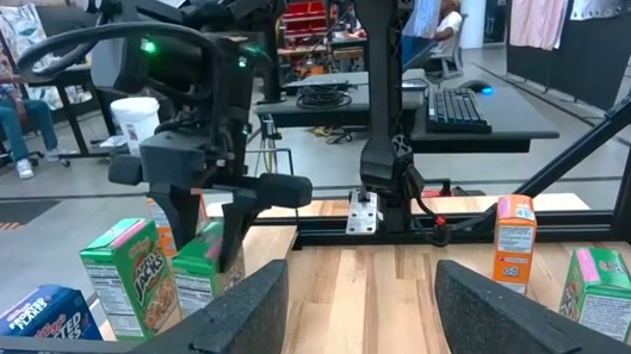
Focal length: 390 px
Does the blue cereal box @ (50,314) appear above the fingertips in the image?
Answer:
No.
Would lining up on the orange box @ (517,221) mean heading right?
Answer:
yes
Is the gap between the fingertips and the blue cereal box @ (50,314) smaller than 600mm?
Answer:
yes
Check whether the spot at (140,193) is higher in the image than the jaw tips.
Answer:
Yes.
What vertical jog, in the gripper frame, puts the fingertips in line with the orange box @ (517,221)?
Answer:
It's 114mm down.
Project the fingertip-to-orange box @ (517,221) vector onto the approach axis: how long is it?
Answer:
328mm ahead.
